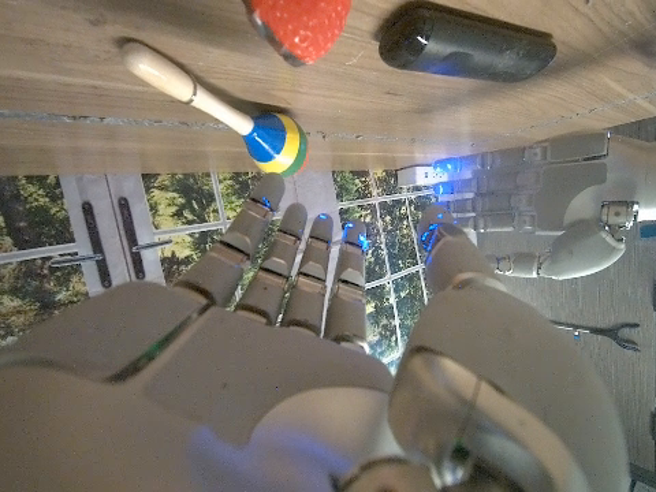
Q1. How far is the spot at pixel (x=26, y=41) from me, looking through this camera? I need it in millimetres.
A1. 179 millimetres.

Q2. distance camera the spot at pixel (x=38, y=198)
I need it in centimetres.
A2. 47.7 centimetres.

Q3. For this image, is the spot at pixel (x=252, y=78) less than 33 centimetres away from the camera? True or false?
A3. True.

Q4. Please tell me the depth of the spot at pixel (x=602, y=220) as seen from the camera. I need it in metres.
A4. 0.254 metres.

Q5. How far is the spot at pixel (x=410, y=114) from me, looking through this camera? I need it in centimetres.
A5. 36.5 centimetres.

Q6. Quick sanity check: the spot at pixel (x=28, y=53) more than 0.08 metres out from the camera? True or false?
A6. True.

